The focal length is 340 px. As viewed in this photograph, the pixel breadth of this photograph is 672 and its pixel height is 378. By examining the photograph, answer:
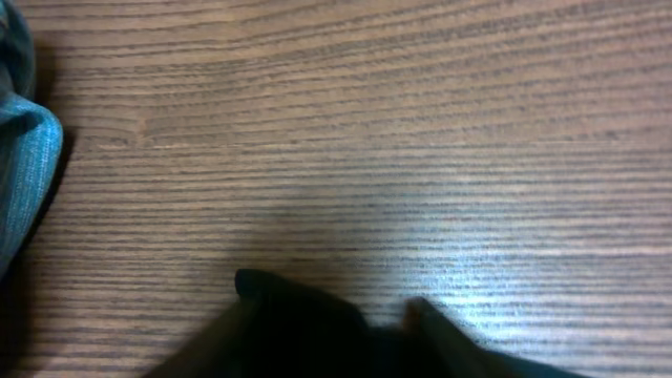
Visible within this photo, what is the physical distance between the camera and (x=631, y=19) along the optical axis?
0.437 ft

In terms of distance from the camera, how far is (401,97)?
0.128m

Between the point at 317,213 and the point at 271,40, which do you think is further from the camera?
the point at 271,40

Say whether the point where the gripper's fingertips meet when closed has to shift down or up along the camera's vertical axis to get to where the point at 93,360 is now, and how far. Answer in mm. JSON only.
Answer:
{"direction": "down", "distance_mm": 19}

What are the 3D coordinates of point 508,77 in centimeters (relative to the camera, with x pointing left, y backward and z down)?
(-6.5, -12.8, -4.3)

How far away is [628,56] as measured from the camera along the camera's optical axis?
0.127m

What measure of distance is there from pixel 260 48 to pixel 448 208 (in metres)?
0.099

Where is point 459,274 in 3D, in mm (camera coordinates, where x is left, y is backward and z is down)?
(-38, -104, 26)

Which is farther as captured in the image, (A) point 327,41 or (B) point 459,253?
(A) point 327,41

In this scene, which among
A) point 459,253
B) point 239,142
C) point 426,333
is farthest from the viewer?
point 239,142

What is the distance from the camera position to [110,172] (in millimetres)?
127

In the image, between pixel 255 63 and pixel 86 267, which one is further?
pixel 255 63

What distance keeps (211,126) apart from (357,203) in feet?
0.209

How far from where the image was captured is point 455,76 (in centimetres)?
13.0

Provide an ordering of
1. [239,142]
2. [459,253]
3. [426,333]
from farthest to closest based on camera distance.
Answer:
[239,142] > [459,253] > [426,333]

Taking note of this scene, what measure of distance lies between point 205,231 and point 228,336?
54mm

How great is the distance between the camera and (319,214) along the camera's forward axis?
11.5cm

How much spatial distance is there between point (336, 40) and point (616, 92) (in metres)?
0.107

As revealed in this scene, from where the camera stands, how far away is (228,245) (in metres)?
0.113

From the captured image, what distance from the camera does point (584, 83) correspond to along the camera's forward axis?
0.409ft

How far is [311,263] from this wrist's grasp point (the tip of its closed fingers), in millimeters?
19

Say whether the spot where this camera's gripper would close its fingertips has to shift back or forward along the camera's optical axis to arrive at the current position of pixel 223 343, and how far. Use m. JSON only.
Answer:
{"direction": "back", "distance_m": 0.029}

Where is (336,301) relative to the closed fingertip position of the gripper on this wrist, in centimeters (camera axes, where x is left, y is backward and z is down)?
(-0.1, -0.8, 0.0)

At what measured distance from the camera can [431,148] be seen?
0.394ft

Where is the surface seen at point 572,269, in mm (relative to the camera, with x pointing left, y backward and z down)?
(-71, -102, 24)

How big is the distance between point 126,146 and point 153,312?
64mm

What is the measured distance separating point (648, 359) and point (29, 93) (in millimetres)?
225
